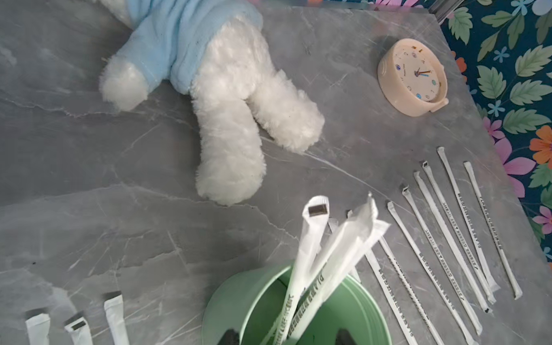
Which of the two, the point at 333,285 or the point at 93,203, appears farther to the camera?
the point at 93,203

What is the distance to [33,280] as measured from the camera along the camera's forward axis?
24.2 centimetres

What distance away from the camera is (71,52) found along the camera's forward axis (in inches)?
12.54

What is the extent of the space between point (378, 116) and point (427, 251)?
0.216 metres

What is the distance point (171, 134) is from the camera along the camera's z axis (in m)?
0.324

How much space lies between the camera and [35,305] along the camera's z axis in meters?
0.237

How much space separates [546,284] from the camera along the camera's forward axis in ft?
1.519

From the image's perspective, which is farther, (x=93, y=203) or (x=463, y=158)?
(x=463, y=158)

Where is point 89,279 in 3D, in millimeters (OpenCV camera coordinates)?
(-170, 93, 254)

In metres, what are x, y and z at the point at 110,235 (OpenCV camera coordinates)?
(-0.161, 0.058, 0.271)

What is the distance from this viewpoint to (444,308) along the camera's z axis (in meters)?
0.371

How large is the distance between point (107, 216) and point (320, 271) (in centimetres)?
22.5

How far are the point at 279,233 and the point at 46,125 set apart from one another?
0.857 ft

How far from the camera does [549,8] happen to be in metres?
0.496

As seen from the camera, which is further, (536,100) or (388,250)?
(536,100)

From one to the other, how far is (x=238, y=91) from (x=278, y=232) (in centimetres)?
15.6

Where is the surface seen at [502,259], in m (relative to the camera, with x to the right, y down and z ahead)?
(0.396, 0.143, 0.444)

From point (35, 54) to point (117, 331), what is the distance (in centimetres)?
27.8

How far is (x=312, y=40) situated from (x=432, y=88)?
0.230 metres

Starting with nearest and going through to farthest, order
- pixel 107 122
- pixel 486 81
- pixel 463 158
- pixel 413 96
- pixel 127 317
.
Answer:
pixel 127 317 < pixel 107 122 < pixel 413 96 < pixel 463 158 < pixel 486 81

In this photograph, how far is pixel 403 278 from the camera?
1.182 feet

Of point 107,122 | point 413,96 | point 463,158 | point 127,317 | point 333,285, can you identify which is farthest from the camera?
point 463,158

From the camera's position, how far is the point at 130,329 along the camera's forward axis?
0.251 m
